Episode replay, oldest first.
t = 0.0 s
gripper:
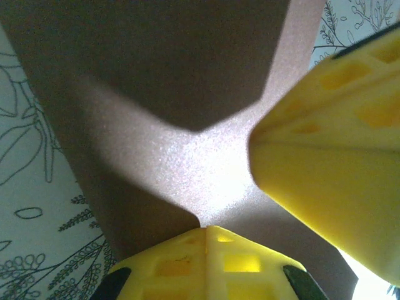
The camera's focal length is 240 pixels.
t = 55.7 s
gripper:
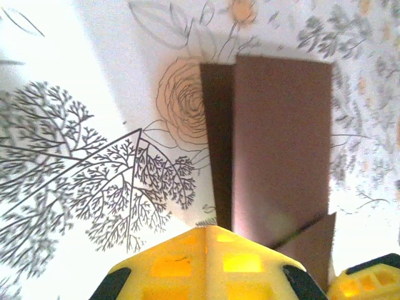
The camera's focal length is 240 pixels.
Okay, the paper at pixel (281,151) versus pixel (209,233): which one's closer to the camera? Pixel (209,233) is in front.
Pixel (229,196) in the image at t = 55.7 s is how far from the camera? Its depth is about 121 millimeters.
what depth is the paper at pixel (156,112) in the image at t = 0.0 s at It's 76 millimeters away.
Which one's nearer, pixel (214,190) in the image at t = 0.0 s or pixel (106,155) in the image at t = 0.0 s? Pixel (106,155) in the image at t = 0.0 s sits closer.
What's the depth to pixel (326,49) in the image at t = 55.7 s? Depth: 165 millimeters.
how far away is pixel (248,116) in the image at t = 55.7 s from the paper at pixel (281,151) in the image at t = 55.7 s I get 31 millimeters.
